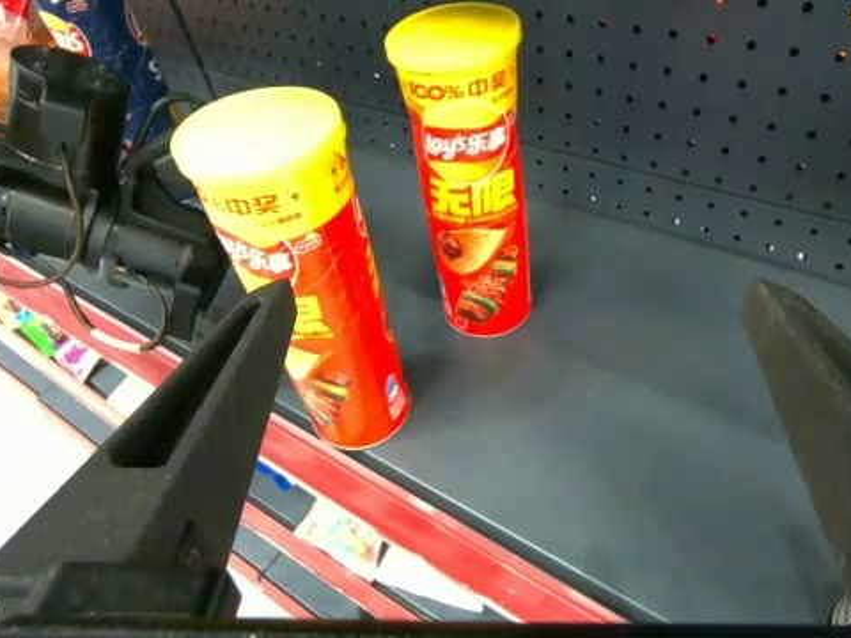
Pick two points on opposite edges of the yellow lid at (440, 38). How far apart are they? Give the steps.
Real size ≈ 6.6 cm
Opposite edges: (385, 45), (520, 28)
Size in pixels = sqrt((520 - 385)^2 + (45 - 28)^2) = 136 px
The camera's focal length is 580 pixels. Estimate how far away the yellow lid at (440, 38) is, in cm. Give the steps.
Depth = focal length * real size / size in pixels = 580 * 6.6 / 136 = 28.1 cm
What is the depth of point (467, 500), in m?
0.333
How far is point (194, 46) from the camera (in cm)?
68.3
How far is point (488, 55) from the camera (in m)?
0.268
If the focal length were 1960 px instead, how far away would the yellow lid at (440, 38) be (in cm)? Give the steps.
Depth = focal length * real size / size in pixels = 1960 * 6.6 / 136 = 95.1 cm
